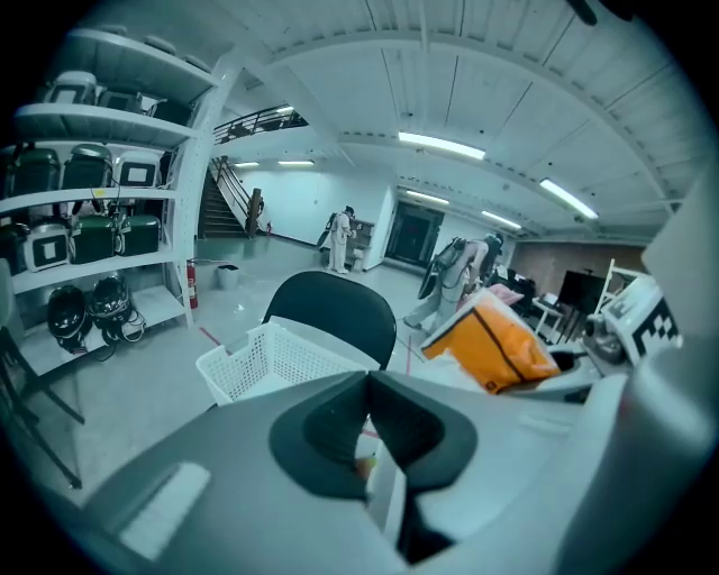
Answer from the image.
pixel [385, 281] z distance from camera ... 403.1 centimetres
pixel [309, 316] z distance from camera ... 53.5 centimetres
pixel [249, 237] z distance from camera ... 381.2 centimetres
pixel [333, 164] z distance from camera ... 397.6 centimetres
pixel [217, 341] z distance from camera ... 99.6 centimetres
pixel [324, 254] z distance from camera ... 416.4 centimetres
